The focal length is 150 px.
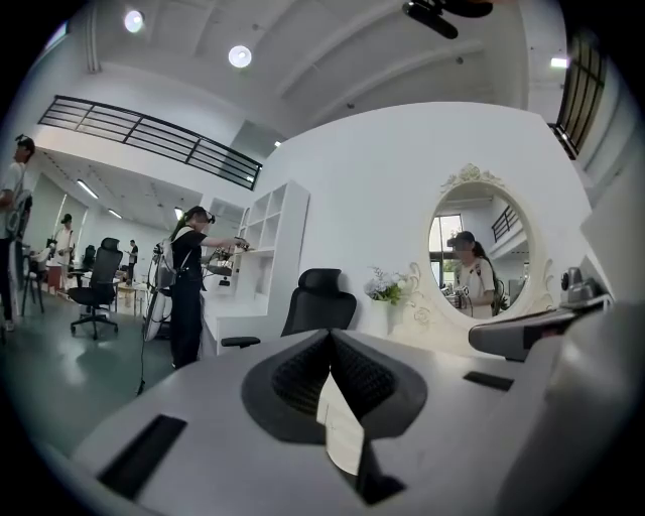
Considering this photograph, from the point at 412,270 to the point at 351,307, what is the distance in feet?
1.18

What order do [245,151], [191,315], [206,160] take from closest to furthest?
[191,315], [206,160], [245,151]

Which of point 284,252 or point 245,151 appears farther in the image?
point 245,151

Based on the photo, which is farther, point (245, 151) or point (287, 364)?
point (245, 151)

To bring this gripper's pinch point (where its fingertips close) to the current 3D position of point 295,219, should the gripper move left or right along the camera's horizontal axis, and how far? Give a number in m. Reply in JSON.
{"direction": "left", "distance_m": 0.262}

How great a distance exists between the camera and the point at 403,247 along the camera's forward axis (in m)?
0.67

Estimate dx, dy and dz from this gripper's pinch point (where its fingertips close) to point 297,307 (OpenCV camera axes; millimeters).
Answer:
(-196, 285, 872)

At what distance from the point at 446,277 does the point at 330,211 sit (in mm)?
859

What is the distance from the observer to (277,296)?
1.08 metres

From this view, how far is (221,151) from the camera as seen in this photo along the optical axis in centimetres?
248.5

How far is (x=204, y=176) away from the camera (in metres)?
2.21

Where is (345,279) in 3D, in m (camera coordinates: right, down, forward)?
(0.113, 0.130, 0.877)

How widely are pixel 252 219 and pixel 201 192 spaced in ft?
5.80

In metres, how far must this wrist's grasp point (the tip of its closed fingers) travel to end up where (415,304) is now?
0.61

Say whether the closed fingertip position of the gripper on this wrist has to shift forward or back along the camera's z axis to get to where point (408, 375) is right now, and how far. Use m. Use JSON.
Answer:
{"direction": "back", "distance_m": 0.060}

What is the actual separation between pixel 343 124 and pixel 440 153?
119.3 centimetres

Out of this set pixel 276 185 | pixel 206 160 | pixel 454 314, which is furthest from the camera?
pixel 206 160

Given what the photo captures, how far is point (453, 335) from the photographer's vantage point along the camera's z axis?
44.7 cm

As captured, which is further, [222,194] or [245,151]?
[245,151]

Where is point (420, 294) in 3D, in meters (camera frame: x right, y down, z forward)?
(0.394, 0.156, 0.565)

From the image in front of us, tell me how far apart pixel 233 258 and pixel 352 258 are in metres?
1.48

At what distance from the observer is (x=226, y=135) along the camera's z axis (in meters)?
2.55

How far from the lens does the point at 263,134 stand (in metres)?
3.22

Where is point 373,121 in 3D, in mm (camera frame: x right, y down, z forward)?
(402, -1155, 1005)

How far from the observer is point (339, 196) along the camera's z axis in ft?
3.52

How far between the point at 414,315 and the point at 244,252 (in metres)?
1.47

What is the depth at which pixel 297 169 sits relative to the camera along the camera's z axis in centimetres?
166.9
